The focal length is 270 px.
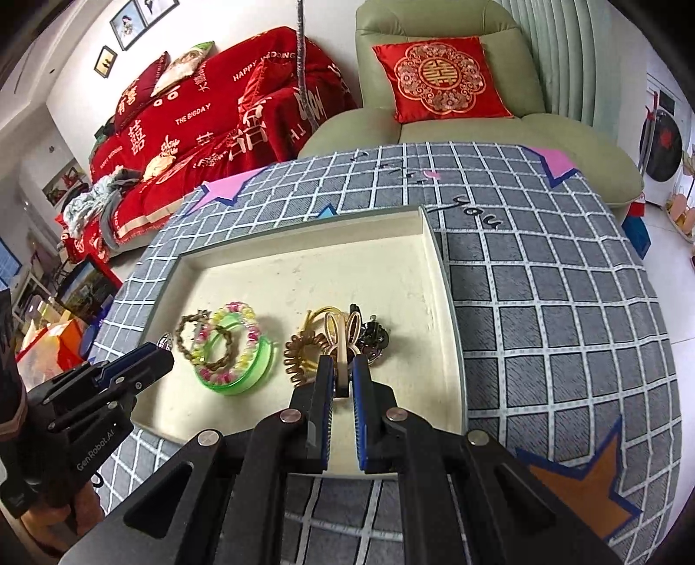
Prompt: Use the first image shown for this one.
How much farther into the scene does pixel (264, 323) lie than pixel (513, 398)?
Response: 3.4 inches

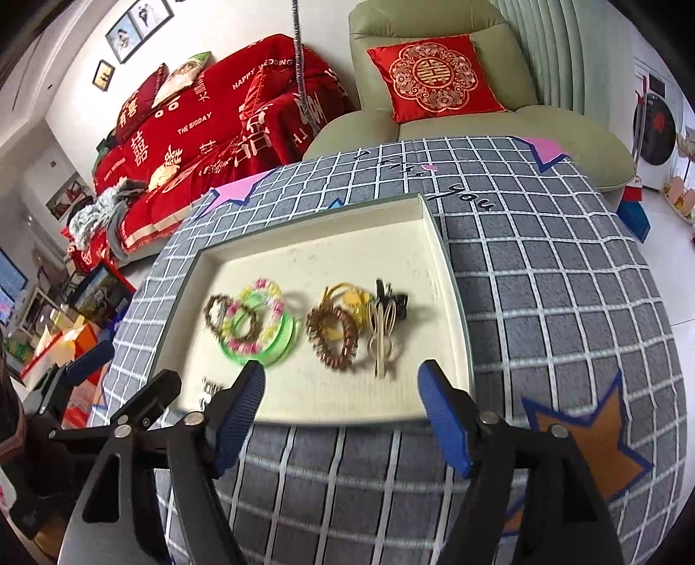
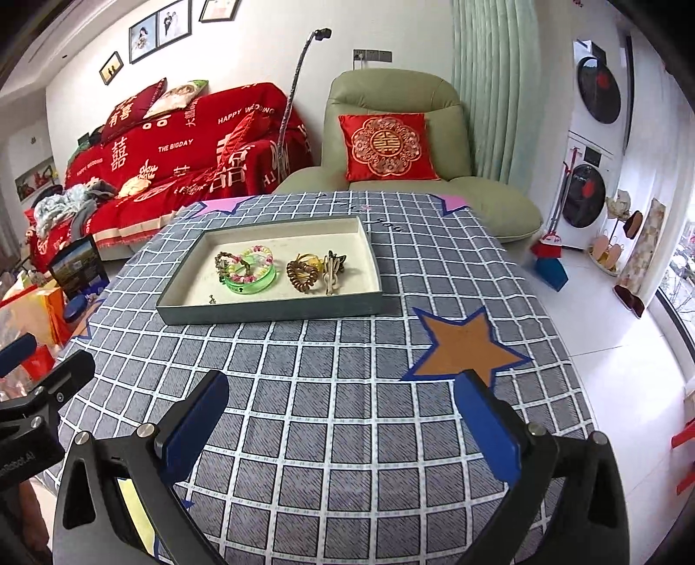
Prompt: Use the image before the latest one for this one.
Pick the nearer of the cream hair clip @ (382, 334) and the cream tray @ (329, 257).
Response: the cream hair clip

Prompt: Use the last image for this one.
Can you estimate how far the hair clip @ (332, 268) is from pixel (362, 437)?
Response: 8.6 inches

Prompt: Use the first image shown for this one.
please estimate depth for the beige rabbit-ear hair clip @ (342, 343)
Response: 5.3 inches

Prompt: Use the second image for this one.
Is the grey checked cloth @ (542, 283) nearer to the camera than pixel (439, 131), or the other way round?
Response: the grey checked cloth @ (542, 283)

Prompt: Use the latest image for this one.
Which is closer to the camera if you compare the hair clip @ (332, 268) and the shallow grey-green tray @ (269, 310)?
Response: the shallow grey-green tray

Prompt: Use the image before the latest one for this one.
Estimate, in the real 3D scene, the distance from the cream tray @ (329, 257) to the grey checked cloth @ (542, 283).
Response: 8.3 inches

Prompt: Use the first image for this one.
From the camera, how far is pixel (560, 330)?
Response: 6.1 inches

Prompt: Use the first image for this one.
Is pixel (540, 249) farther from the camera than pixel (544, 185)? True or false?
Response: false

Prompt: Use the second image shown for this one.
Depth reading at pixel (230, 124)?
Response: 47.4 inches

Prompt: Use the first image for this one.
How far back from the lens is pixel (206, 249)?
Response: 11.0 inches

